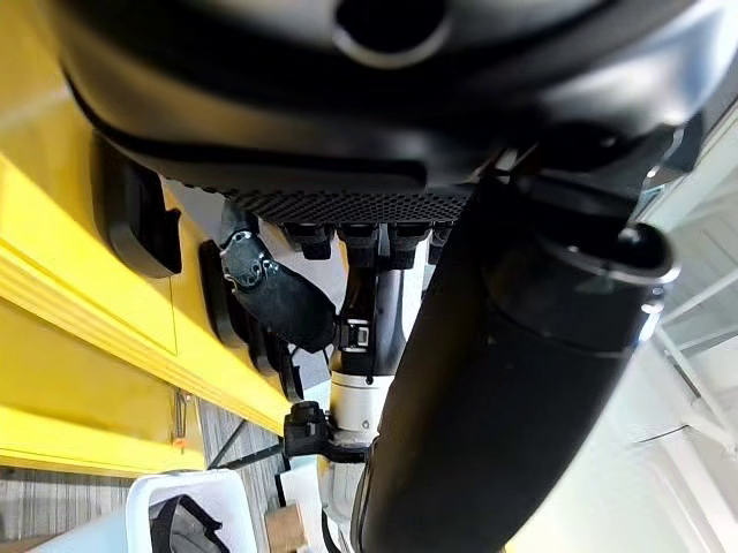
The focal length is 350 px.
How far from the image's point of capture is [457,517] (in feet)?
0.257

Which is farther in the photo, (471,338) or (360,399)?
(360,399)

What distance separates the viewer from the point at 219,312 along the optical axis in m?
0.760

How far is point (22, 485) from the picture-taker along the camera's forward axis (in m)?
0.733

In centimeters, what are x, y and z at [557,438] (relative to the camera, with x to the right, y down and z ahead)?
(3.2, 2.7, 6.5)

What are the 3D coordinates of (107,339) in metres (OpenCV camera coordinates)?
(-0.380, 0.067, 0.479)

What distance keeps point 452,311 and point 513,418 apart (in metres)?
0.023

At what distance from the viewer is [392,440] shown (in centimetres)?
8.4

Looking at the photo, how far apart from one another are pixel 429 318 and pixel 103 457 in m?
1.014

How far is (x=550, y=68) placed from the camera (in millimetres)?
47

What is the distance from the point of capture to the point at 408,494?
8.1 cm

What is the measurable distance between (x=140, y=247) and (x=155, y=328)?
0.125 meters

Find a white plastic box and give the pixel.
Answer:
[174, 512]

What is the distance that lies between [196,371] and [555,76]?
2.258 ft

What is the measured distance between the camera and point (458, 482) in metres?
0.074

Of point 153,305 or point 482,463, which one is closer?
point 482,463

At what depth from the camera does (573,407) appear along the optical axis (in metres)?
0.063

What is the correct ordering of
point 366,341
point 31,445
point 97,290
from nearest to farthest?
point 366,341 < point 97,290 < point 31,445
